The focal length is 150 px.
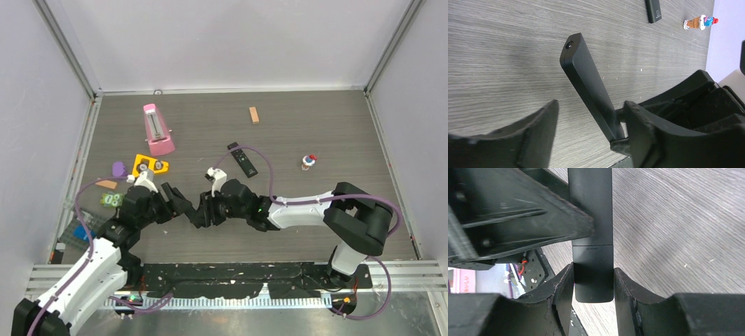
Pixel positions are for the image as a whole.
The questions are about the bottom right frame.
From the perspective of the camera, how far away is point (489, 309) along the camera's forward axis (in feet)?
0.105

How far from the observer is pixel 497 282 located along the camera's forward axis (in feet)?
1.430

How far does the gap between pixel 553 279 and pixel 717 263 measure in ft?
0.496

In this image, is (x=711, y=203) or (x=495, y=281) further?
(x=495, y=281)

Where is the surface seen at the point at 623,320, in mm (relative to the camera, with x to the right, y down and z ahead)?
(14, 37, 82)

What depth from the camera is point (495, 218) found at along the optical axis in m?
0.098

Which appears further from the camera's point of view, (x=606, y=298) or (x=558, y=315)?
(x=606, y=298)

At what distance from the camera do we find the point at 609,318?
0.213m

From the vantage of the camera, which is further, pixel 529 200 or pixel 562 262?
pixel 562 262

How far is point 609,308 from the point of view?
0.214 metres

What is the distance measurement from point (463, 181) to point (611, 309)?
19.9cm

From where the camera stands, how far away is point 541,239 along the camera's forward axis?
0.111 m

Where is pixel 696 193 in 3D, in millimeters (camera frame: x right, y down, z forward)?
(103, -62, 157)

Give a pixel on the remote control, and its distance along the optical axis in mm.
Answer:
(591, 210), 130 mm

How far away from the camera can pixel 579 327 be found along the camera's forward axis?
0.244 meters

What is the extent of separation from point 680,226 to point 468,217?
0.185 m

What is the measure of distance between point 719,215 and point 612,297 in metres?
0.131

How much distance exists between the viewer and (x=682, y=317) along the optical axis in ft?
0.107
